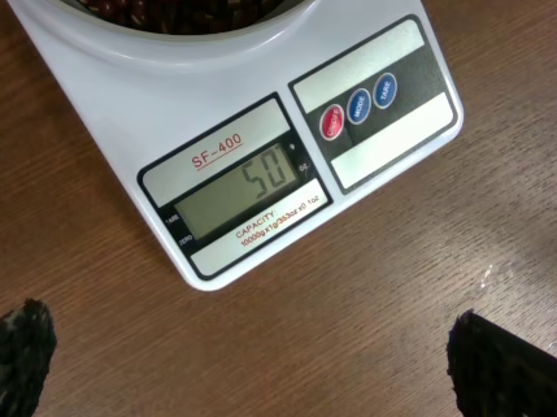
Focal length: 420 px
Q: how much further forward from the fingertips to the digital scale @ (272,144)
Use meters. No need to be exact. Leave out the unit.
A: 0.10
